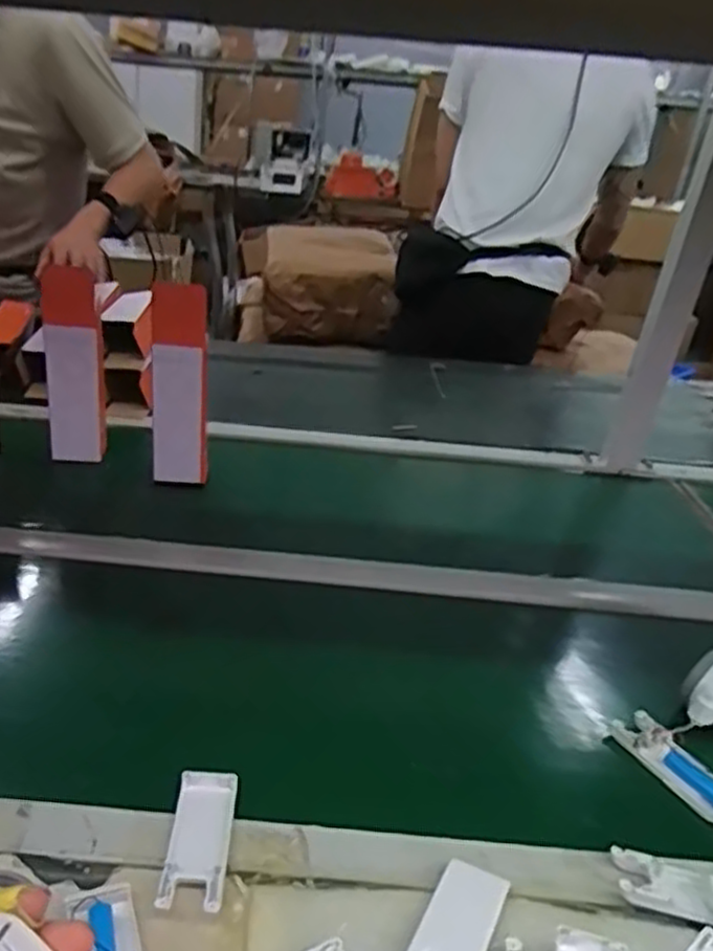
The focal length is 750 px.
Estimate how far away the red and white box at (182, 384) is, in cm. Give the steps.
Opposite edges: (179, 284), (179, 485)
Physical span ~ 24.4 cm
Span in the image = 485 - 284 = 201 px
Distance from the camera = focal length * physical span / span in the image = 750 * 24.4 / 201 = 91.0 cm
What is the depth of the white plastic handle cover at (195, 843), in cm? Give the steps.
Opposite edges: (225, 773), (204, 912)
Physical span ~ 9.4 cm
Span in the image = sqrt((225 - 204)**2 + (912 - 773)**2) = 141 px
Distance from the camera = focal length * physical span / span in the image = 750 * 9.4 / 141 = 50.0 cm
